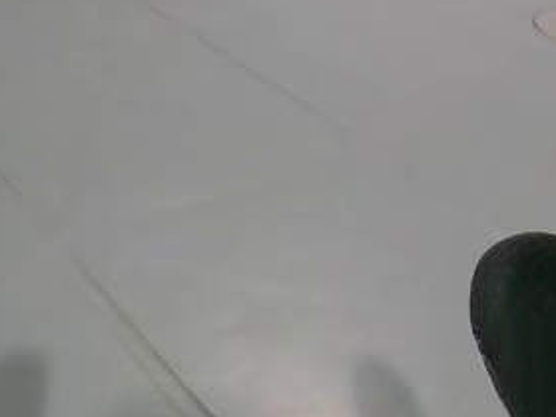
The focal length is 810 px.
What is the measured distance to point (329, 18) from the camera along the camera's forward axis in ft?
1.164

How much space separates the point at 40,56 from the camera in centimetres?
29.0

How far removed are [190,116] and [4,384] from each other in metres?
0.127

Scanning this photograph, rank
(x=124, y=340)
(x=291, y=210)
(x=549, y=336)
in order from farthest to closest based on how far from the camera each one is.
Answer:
(x=291, y=210)
(x=124, y=340)
(x=549, y=336)

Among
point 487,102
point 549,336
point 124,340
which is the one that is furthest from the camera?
point 487,102

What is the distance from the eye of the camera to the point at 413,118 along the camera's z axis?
0.288 metres

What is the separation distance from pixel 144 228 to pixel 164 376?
2.05 inches

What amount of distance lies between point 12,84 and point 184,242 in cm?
10.1

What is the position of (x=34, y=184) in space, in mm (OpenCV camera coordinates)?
(-70, -7, 224)

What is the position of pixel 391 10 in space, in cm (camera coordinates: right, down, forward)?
(4.8, -8.7, 37.0)

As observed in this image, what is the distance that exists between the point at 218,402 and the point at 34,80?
0.499 ft

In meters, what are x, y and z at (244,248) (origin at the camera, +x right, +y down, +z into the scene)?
(-0.010, 0.011, 0.215)

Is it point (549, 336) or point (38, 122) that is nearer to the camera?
point (549, 336)

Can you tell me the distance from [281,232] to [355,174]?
0.132 ft

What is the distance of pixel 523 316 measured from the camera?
97 millimetres

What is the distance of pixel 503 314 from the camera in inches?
4.01

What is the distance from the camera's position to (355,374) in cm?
18.4

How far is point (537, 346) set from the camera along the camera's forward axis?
9.4 centimetres

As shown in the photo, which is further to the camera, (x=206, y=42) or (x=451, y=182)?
(x=206, y=42)

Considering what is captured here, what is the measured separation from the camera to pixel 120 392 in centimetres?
16.9

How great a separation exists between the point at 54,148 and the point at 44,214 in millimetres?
34

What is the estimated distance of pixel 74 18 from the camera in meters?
0.320
